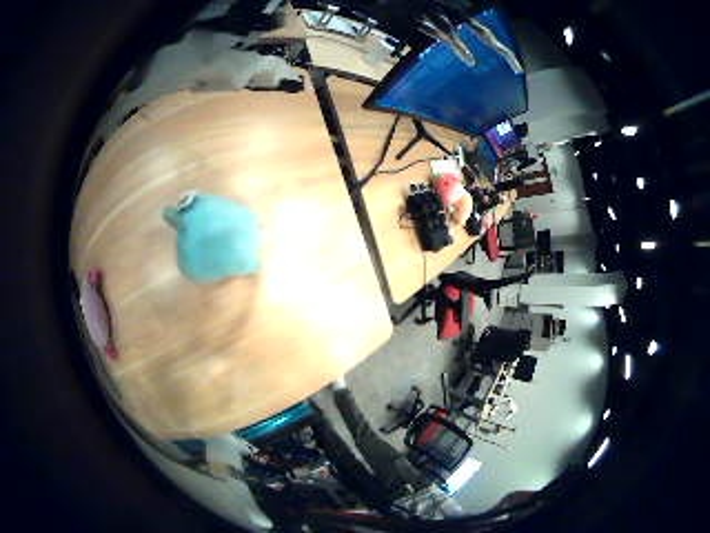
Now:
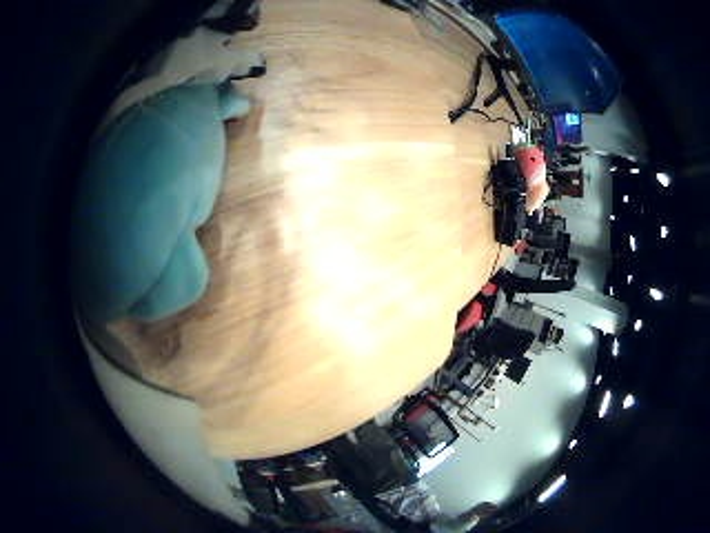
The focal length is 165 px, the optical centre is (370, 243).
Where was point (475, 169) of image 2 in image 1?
[386, 210]
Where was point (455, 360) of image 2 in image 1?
[461, 378]
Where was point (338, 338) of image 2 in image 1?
[303, 295]
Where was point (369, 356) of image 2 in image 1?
[321, 311]
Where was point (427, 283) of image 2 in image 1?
[345, 272]
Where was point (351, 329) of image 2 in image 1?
[308, 292]
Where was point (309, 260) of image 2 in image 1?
[289, 260]
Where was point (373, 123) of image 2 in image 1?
[307, 210]
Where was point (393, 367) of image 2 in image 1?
[340, 325]
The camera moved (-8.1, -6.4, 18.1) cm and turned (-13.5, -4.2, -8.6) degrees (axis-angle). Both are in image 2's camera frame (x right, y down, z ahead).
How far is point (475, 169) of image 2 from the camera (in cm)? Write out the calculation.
Same point in image 1: (386, 210)
Lens distortion: too large to triangulate
Estimated depth ≈ 24.3 cm
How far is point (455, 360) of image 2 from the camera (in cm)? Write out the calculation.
Same point in image 1: (461, 378)
Lens distortion: too large to triangulate
Estimated depth ≈ 229.8 cm
